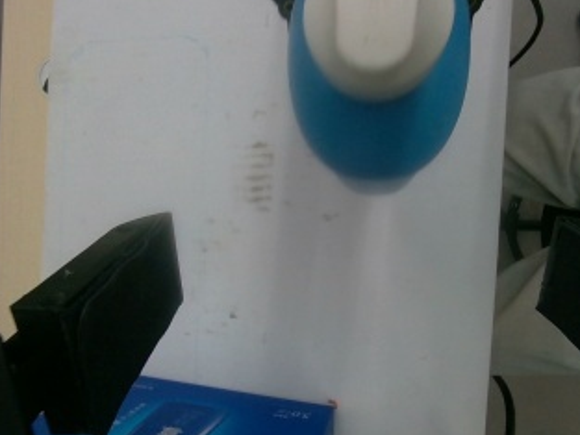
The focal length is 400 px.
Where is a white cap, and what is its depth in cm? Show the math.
Position in the image: (377, 36)
Edge pixels: (308, 47), (443, 47)
Apparent size = 443 - 308 = 135 px
Actual size ~ 3.0 cm
Distance from the camera = focal length * actual size / apparent size = 400 * 3.0 / 135 = 8.9 cm
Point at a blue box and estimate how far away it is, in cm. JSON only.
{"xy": [169, 410], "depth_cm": 37.4}
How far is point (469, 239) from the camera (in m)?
0.38
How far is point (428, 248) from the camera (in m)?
0.39
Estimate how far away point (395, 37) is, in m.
0.08
